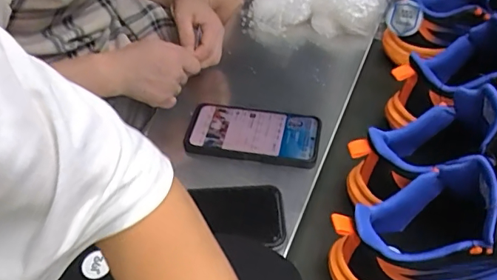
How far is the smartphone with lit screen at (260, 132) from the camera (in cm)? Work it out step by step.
Edge pixels: (187, 127), (318, 144)
Real size ~ 16.6 cm
Size in pixels = sqrt((318 - 187)**2 + (144 - 127)**2) = 132 px
Focal length ~ 470 px
Depth = focal length * real size / size in pixels = 470 * 16.6 / 132 = 59.1 cm
